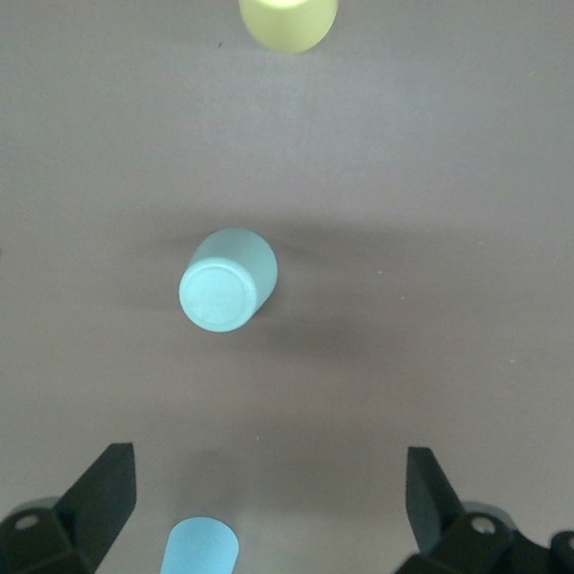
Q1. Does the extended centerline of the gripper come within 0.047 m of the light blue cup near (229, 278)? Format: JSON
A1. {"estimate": false}

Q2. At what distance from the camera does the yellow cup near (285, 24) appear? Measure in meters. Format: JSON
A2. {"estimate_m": 0.315}

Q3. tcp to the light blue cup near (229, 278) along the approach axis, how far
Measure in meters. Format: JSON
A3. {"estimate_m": 0.172}

